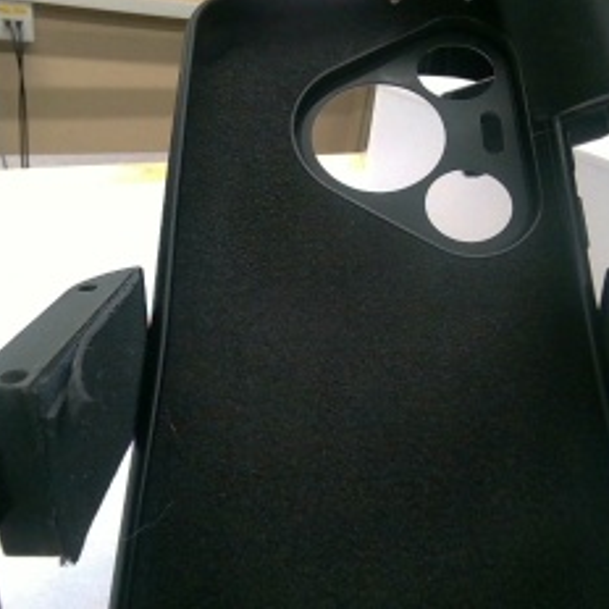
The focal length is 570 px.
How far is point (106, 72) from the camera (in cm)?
137.0
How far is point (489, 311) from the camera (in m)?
0.091
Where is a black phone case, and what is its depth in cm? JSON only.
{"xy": [384, 465], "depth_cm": 8.3}
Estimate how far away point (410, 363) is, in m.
0.089
